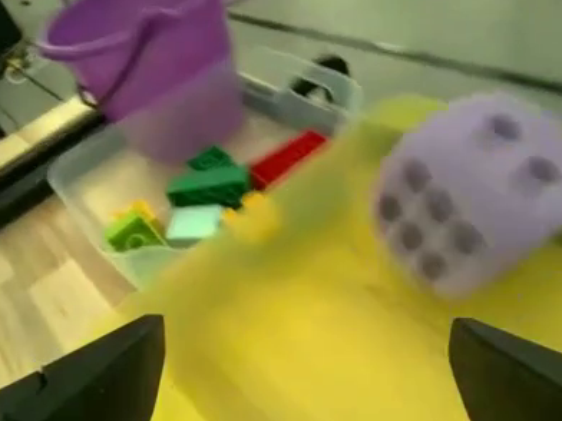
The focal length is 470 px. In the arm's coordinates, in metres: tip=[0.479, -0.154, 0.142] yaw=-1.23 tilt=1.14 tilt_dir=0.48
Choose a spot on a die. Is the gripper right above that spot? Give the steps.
Die: pixel (486, 181)
Going straight down, the gripper lands: below the image
Gap right in the image ≈ 0.073 m
Gap up in the image ≈ 0.102 m
Image right, in the arm's axes = (cos(yaw), sin(yaw)) = (cos(-1.23), sin(-1.23)) = (0.334, -0.942)
Image up, in the arm's axes = (-sin(yaw), cos(yaw)) = (0.942, 0.334)
Move = gap right * image right + gap up * image up = 0.073 * (0.334, -0.942) + 0.102 * (0.942, 0.334) = (0.120, -0.035) m
New position = tip + move = (0.479, -0.154) + (0.120, -0.035) = (0.599, -0.189) m
Distance to move = sqrt(0.120^2 + (-0.035)^2) = 0.125 m
Lined up (within 0.02 m)? 0.125 >= 0.02, so no
